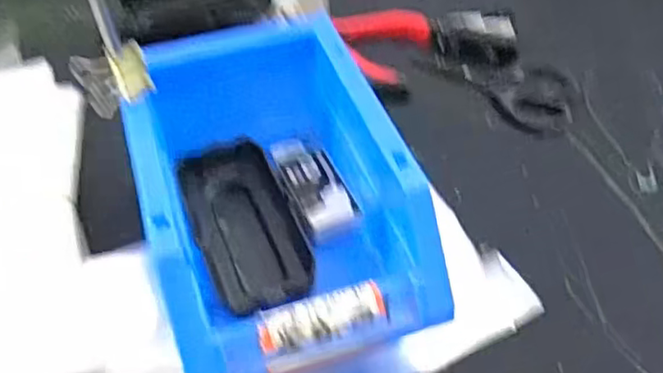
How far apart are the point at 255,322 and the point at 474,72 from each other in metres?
0.268

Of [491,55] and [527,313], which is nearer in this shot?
[527,313]

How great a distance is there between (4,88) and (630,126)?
1.360 ft

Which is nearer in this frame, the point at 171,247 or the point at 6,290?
the point at 171,247

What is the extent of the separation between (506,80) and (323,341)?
0.255m

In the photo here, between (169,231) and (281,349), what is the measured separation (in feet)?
0.232

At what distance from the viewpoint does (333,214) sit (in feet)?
1.193

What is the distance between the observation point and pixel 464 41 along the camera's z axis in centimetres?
47.9

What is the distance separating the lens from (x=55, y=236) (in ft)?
1.212

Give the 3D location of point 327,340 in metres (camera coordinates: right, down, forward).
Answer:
(-0.002, 0.068, 0.291)

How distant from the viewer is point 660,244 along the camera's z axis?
1.271 ft

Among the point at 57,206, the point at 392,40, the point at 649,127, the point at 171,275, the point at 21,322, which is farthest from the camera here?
the point at 392,40

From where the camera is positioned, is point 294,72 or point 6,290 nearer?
point 6,290

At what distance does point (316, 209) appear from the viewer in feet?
1.191

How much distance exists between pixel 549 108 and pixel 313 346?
0.251 m

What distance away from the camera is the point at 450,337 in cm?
34.1

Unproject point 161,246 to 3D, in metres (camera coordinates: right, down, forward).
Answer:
(-0.072, 0.026, 0.279)

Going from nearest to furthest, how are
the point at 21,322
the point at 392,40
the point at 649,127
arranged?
1. the point at 21,322
2. the point at 649,127
3. the point at 392,40

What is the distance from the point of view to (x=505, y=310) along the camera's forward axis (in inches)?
13.71

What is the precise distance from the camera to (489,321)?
1.131 ft

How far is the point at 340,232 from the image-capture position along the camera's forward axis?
0.359 metres

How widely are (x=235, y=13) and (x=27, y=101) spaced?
0.162m

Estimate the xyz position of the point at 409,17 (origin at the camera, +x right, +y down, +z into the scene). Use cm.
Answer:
(5.8, -12.7, 49.3)
